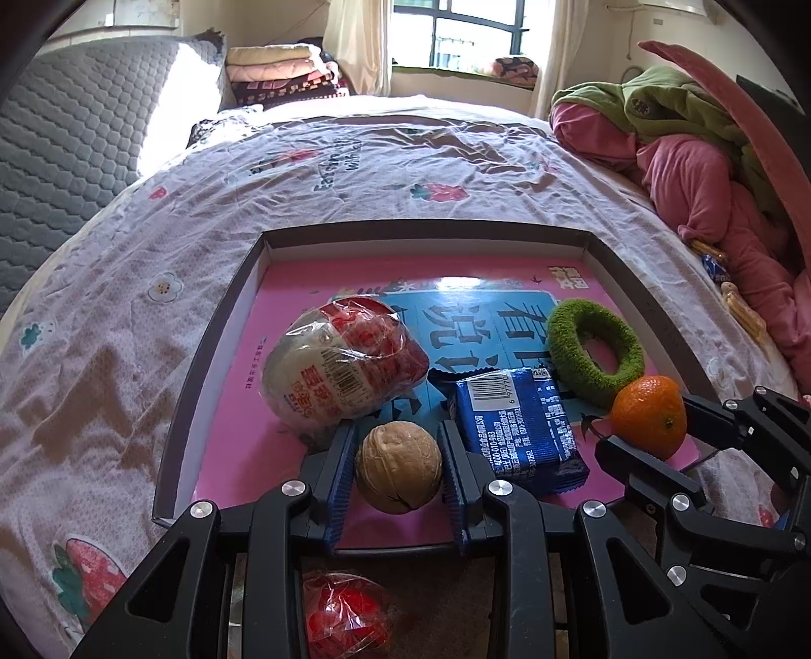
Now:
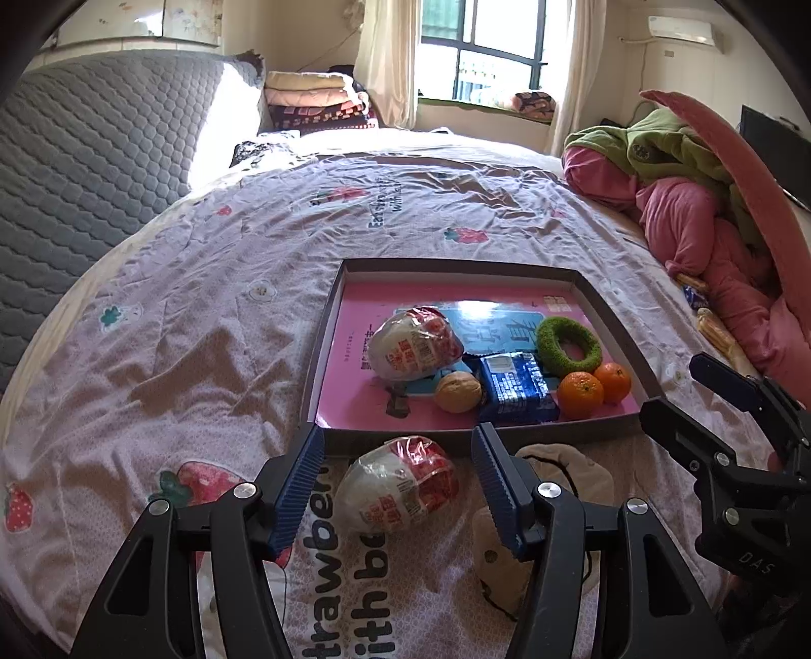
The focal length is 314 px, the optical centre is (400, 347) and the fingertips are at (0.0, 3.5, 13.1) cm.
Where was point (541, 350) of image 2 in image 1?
[556, 355]
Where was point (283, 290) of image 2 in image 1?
[191, 282]
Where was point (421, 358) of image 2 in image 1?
[345, 397]
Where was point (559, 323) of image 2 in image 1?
[581, 310]
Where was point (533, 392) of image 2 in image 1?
[548, 449]
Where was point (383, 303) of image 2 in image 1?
[316, 290]
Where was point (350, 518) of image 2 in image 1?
out of view
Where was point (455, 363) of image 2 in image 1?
[416, 386]
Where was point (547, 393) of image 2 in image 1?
[572, 450]
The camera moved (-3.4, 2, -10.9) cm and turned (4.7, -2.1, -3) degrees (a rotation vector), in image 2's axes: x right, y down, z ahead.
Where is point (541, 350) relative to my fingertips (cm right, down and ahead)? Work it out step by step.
Same point in image 1: (556, 355)
Lens distortion: small
With the camera's turn undone = (556, 355) rotated by (-4.7, 2.1, 3) degrees = (570, 390)
Shift in y = 390 − 350 = 40 px
Pixels from centre = 390 − 347 = 43 px
Depth = (focal length × move down − pixels from centre × move ahead) / shift = (314 × 2 − 43 × (-10.9)) / 40 = (628 − (-468.7)) / 40 = 1096.7 / 40 = 27.4 cm
Right of the camera ≈ 13.2 cm
Down from the camera ≈ 0.2 cm
Offset = (right, down, depth) − fingertips = (13.2, 0.2, 27.4) − (0.0, 3.5, 13.1) = (13.2, -3.3, 14.3) cm
Between the fingers? no
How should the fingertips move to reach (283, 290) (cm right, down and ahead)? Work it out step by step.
Same point in image 1: (191, 282)
Lens distortion: too large to triangulate
Estimated depth ≈ 34.0 cm
Right of the camera ≈ -13.6 cm
Down from the camera ≈ -6.6 cm
Offset = (right, down, depth) − fingertips = (-13.6, -6.6, 34.0) − (0.0, 3.5, 13.1) = (-13.6, -10.1, 20.9) cm
Between the fingers? no
